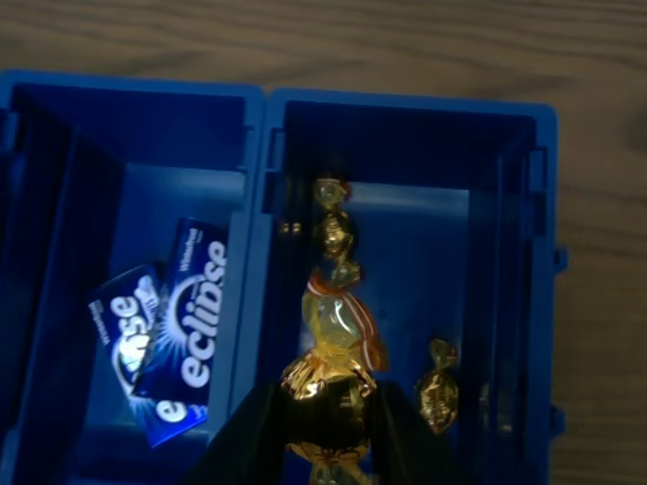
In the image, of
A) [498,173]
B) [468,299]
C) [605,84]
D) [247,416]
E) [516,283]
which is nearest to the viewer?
[247,416]

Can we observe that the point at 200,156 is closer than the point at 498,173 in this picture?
No

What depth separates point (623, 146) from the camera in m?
0.23

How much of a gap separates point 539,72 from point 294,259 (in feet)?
0.56

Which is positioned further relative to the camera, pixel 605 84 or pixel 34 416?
pixel 605 84

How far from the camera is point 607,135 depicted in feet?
0.75

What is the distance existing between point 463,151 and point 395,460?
14.4 cm

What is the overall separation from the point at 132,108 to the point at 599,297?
0.754 feet

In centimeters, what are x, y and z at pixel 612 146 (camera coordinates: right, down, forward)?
(15.3, -5.1, 22.7)

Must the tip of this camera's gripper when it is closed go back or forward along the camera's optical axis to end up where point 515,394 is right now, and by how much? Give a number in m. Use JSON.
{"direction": "forward", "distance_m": 0.042}

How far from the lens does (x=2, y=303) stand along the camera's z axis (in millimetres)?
163

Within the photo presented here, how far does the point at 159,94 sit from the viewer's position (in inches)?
6.33

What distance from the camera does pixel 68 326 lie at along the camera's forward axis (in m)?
0.20

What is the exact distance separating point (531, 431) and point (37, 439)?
0.632 ft

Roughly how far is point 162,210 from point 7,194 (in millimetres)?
74

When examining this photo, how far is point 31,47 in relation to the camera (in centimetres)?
25.6

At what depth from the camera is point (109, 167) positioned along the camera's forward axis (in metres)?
0.22

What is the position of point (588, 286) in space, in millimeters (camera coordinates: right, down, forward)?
(133, 22, 216)

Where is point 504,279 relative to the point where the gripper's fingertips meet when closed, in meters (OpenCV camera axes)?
(0.064, -0.018, 0.063)

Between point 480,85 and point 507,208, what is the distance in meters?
0.10

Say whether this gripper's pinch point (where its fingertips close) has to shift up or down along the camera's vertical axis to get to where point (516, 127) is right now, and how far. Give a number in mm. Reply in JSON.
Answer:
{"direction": "up", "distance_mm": 73}

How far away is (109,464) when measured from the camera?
200 mm

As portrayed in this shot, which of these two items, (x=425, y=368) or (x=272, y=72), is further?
(x=272, y=72)

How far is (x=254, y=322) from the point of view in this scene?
0.14 meters

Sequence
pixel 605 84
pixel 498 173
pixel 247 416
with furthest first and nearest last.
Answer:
1. pixel 605 84
2. pixel 498 173
3. pixel 247 416

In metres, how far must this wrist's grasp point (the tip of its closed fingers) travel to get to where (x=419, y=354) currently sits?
0.12

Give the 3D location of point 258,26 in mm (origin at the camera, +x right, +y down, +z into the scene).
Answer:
(-37, -122, 250)
